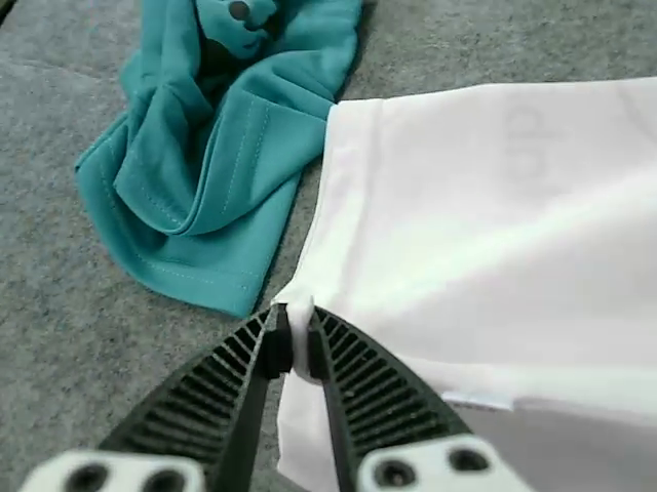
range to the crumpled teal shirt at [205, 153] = 7.6 in
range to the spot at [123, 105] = 10.6 in
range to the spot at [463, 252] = 6.1 in
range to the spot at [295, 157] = 7.8 in
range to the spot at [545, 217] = 6.0 in
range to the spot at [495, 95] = 6.9 in
